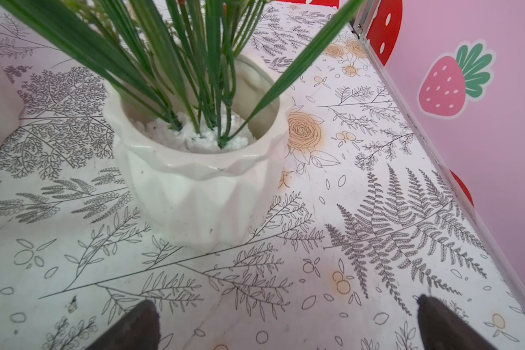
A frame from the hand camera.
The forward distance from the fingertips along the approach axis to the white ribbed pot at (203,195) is 0.04 metres.
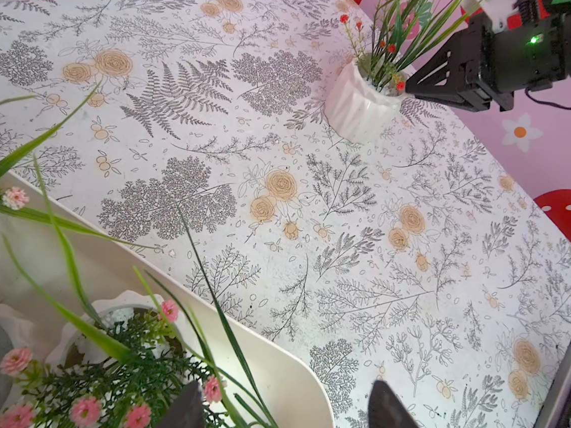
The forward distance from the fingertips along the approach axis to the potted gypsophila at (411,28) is 0.38 metres.
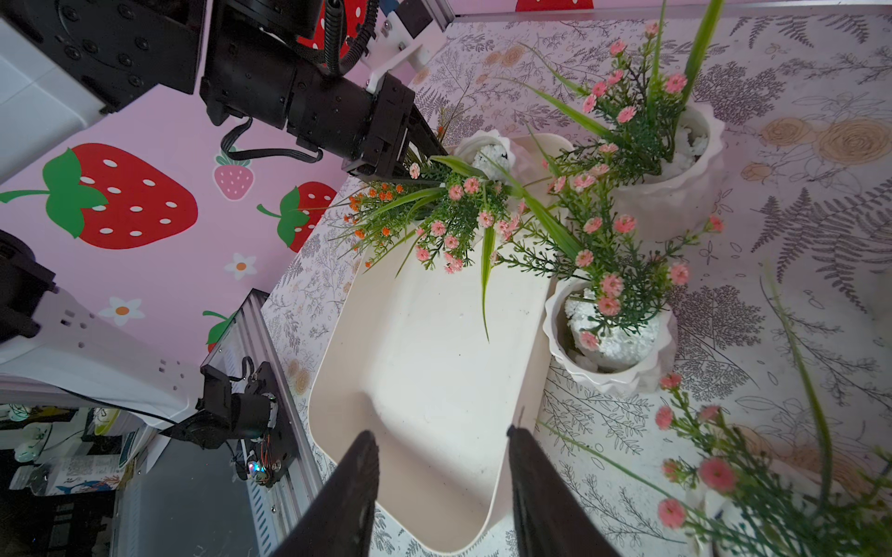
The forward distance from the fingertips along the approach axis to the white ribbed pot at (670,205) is 0.18 metres.
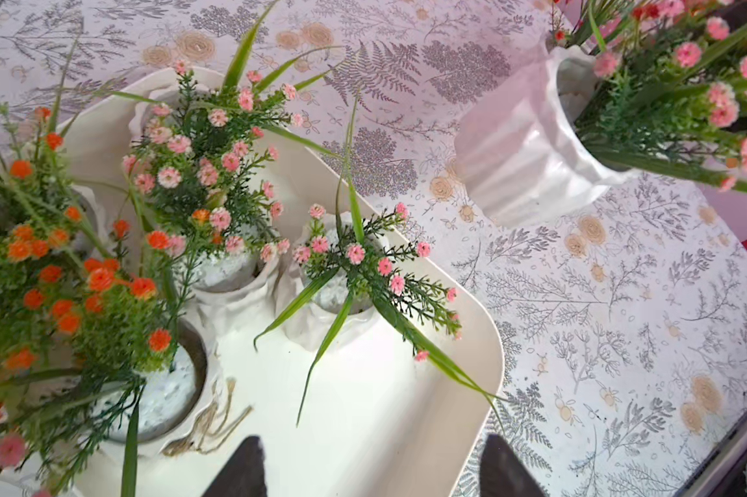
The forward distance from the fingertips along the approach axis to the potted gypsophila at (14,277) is 0.11 metres.
